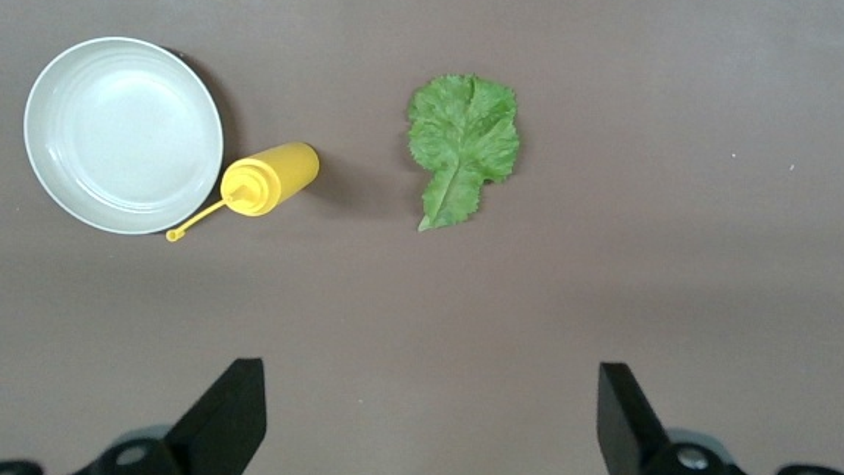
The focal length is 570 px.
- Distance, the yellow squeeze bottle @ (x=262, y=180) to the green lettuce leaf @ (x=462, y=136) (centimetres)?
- It comes to 20.3 cm.
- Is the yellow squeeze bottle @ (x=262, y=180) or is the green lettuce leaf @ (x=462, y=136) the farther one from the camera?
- Looks like the green lettuce leaf.
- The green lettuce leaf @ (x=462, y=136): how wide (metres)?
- Around 0.105 m across.
